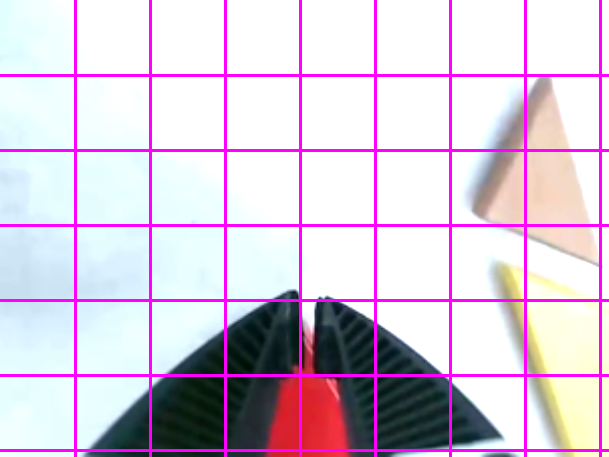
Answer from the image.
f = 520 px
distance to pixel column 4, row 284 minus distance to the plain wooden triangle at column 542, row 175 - 23 millimeters
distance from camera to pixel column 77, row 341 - 142 millimeters
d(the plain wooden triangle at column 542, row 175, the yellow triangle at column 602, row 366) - 53 millimeters
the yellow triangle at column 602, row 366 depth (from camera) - 127 millimeters
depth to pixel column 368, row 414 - 90 millimeters
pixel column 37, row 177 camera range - 131 millimeters
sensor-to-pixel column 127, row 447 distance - 85 millimeters
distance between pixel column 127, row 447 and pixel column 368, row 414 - 40 millimeters
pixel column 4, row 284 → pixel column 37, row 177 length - 30 millimeters
